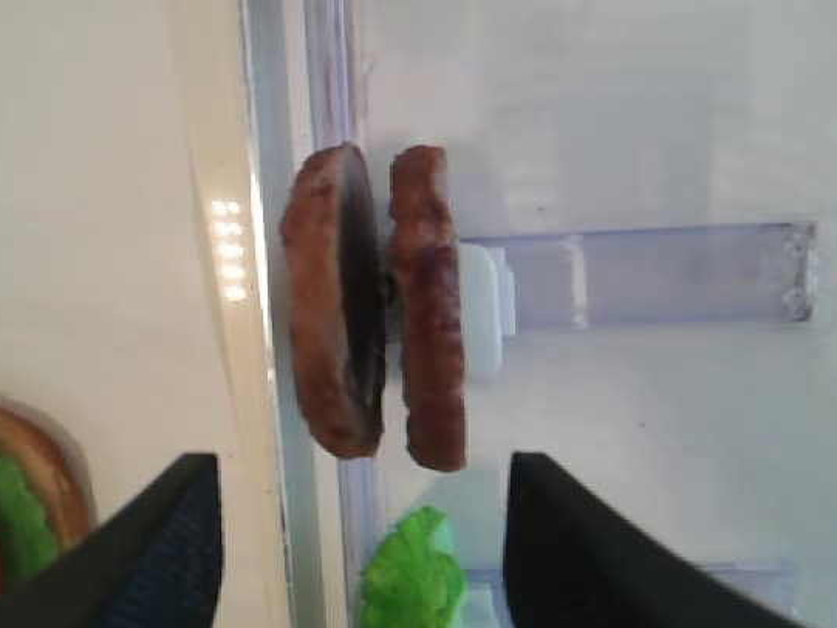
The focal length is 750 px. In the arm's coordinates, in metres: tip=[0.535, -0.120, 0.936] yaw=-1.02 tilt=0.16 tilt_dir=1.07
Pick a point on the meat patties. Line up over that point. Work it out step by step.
Meat patties: pixel (376, 310)
Spot straight below the gripper: (385, 370)
Offset right in the picture ≈ -0.003 m
Offset up in the picture ≈ 0.015 m
Picture right, in the arm's axes = (cos(yaw), sin(yaw)) = (cos(-1.02), sin(-1.02)) = (0.523, -0.852)
Picture up, in the arm's axes = (-sin(yaw), cos(yaw)) = (0.852, 0.523)
Move = offset right · picture right + offset up · picture up = -0.003 · (0.523, -0.852) + 0.015 · (0.852, 0.523) = (0.011, 0.010) m
New position = tip + move = (0.535, -0.120) + (0.011, 0.010) = (0.546, -0.110) m
Length of the move = √(0.011² + 0.010²) = 0.015 m
Already lined up (within 0.02 m)? 0.015 < 0.02, so yes
